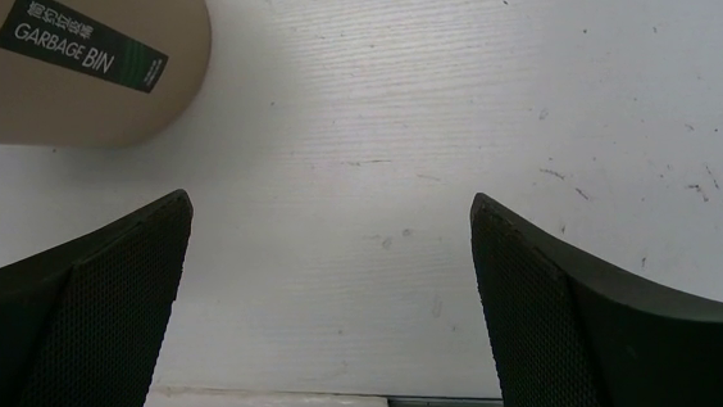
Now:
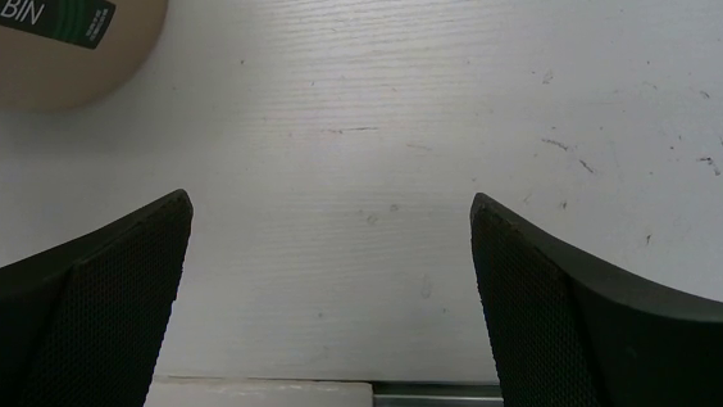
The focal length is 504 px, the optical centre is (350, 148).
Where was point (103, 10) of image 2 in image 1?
[158, 60]
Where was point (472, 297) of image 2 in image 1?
[479, 315]
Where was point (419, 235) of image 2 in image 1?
[430, 257]
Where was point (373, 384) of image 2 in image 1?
[389, 398]
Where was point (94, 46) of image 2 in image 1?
[149, 91]
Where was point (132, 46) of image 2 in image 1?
[179, 91]
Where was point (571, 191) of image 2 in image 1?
[568, 217]
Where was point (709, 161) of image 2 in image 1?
[697, 188]
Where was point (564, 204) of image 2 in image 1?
[563, 229]
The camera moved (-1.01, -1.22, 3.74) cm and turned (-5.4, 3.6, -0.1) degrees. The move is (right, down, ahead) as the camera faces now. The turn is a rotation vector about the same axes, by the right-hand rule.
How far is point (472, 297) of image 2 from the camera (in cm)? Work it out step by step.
Match in image 1: (479, 315)
Lens distortion: small
With the camera's turn undone = (479, 315) rotated by (5.4, -3.6, 0.1) degrees = (443, 262)
Parallax in y = 262 - 297 = -35 px
Pixels from centre = 262 - 148 = 114 px
Depth = (focal length * move down - pixels from centre * move ahead) / parallax = (504 * (-1.22) - 114 * 3.74) / (-35) = (-614.88 - 426.36) / (-35) = -1041.24 / (-35) = 29.7 cm
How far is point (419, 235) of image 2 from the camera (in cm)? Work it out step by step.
Match in image 1: (430, 257)
Lens distortion: small
With the camera's turn undone = (430, 257) rotated by (5.4, -3.6, 0.1) degrees = (397, 208)
Parallax in y = 208 - 235 = -27 px
Pixels from centre = 208 - 148 = 60 px
Depth = (focal length * move down - pixels from centre * move ahead) / parallax = (504 * (-1.22) - 60 * 3.74) / (-27) = (-614.88 - 224.4) / (-27) = -839.28 / (-27) = 31.1 cm
